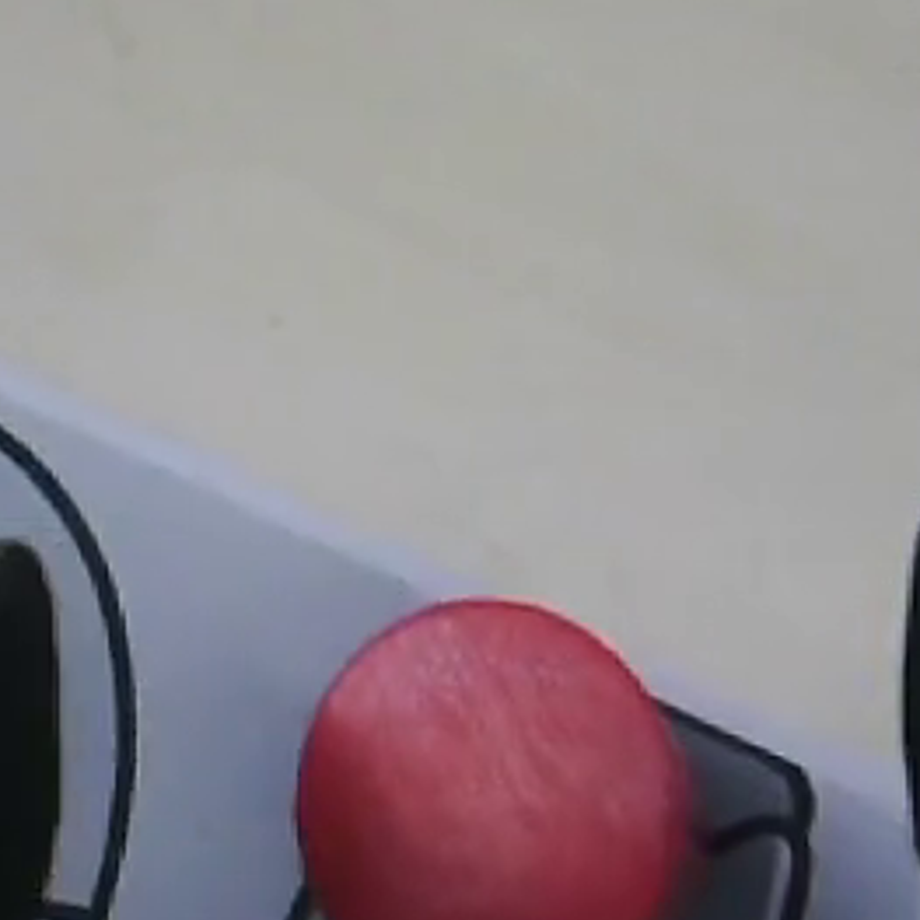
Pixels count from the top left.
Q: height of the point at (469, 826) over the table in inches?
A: 2.0 inches
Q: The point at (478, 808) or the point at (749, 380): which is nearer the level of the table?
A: the point at (749, 380)
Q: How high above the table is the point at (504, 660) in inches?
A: 2.0 inches
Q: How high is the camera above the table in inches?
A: 8.1 inches
